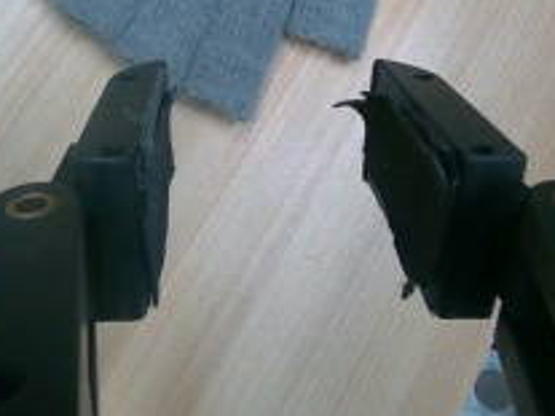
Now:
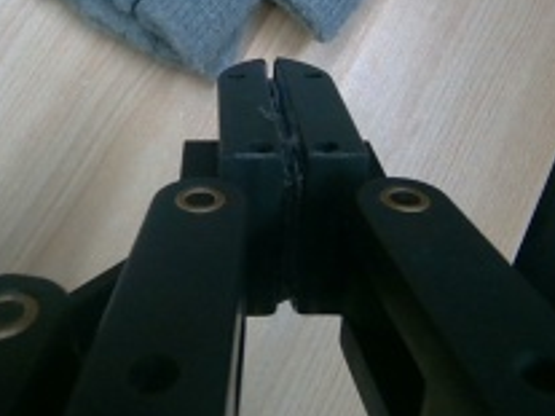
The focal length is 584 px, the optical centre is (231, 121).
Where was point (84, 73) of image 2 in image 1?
hidden
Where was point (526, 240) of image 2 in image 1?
hidden
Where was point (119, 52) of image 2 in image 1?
hidden
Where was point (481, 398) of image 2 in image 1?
on the gripper
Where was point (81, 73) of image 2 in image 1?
hidden
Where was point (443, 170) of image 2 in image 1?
hidden
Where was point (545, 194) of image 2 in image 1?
hidden
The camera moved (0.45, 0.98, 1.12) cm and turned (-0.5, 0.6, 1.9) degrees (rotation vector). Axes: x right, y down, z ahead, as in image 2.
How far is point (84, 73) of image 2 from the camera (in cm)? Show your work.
Same point in image 1: hidden, so can't triangulate
Depth ≈ 17.3 cm
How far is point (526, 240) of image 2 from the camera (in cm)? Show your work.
Same point in image 1: hidden, so can't triangulate
Depth ≈ 21.5 cm
